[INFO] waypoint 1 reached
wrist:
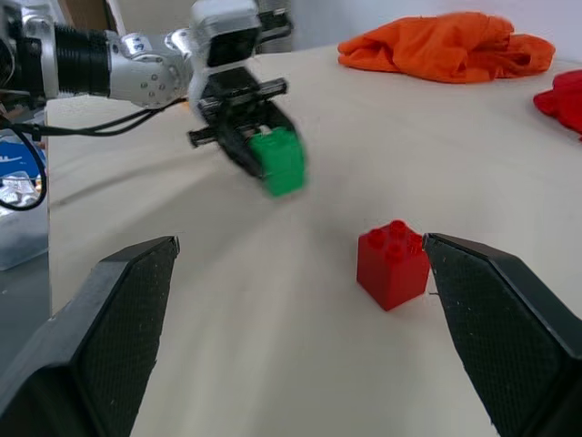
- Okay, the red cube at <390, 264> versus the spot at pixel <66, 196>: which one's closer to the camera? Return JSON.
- {"value": "red cube at <390, 264>"}
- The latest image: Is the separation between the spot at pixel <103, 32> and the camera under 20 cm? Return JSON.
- {"value": false}
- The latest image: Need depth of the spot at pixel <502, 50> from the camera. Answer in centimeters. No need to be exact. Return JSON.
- {"value_cm": 57}
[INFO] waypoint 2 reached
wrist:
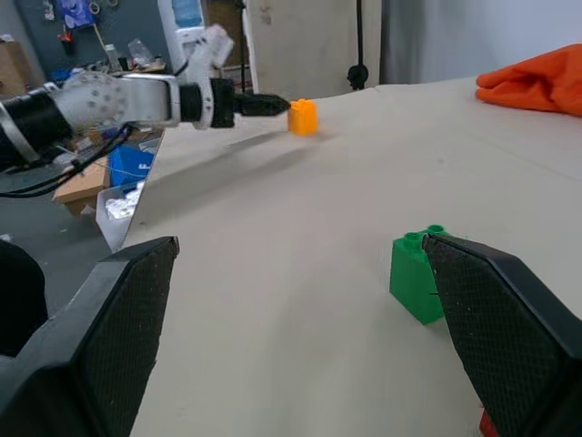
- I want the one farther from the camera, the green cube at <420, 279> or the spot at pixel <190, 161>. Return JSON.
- {"value": "spot at pixel <190, 161>"}
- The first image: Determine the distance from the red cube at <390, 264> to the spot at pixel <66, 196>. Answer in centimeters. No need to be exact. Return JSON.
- {"value_cm": 32}
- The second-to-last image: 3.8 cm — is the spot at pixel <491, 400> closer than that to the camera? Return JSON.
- {"value": false}
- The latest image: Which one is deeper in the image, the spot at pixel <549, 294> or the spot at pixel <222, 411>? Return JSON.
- {"value": "spot at pixel <222, 411>"}
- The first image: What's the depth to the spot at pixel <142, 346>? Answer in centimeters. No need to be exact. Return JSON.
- {"value_cm": 8}
